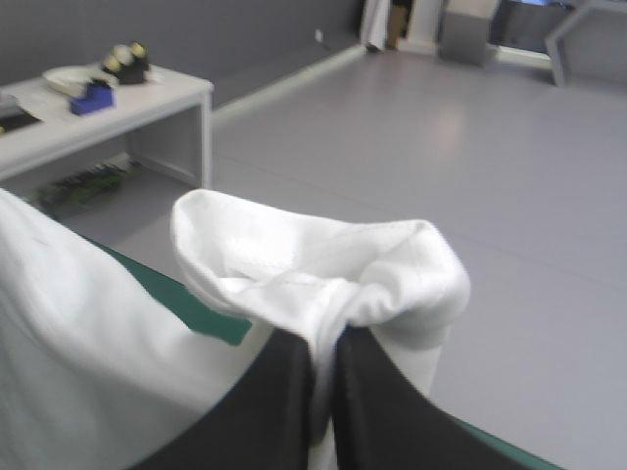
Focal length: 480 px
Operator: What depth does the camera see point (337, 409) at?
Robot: 9.5cm
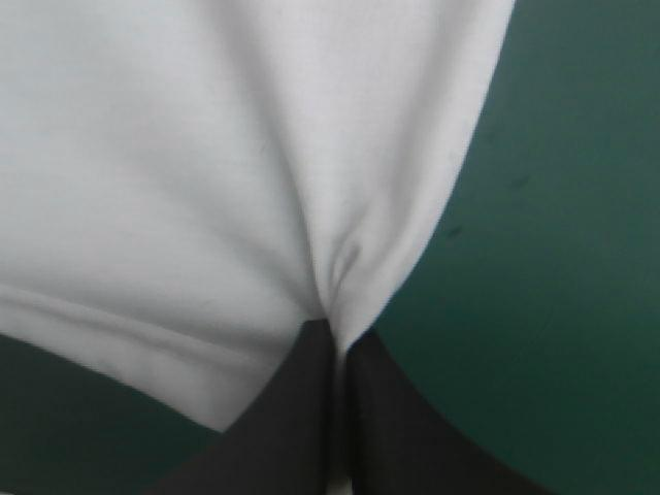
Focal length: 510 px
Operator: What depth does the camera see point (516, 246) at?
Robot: 21.1cm
